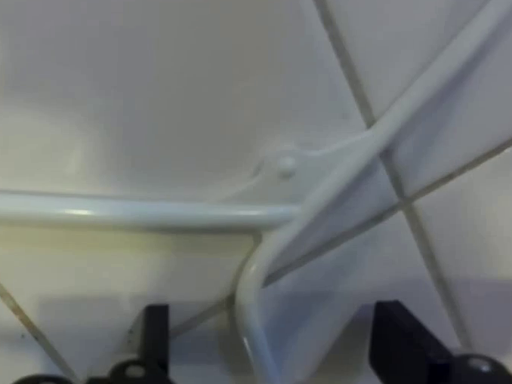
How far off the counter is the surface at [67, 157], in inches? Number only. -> 0.0
